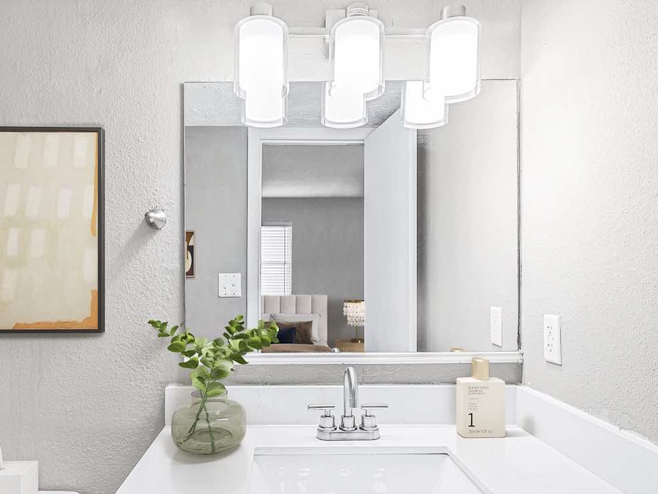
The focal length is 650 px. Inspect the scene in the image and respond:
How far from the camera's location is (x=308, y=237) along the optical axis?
5.48ft

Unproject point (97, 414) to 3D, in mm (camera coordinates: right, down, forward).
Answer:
(-607, 439, 1646)

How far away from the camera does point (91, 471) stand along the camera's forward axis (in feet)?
5.39

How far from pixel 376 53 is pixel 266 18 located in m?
0.27

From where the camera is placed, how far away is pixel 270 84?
1.57 metres

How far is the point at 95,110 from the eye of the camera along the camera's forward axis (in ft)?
5.49

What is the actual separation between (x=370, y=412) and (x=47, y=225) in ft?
3.16

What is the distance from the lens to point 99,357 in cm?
165

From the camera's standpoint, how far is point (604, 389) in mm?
1285

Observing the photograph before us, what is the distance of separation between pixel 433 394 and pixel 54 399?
0.99 m

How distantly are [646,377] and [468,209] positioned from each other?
0.67 meters

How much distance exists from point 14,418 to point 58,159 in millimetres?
687

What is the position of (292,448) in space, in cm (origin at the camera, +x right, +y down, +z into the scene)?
(-8, 46, 146)

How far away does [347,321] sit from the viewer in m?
1.69

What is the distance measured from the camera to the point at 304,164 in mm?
1675

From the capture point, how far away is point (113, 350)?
1654mm

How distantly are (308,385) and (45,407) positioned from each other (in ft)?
2.26

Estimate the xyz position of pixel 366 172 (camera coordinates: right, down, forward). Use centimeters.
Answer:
(9, -19, 168)
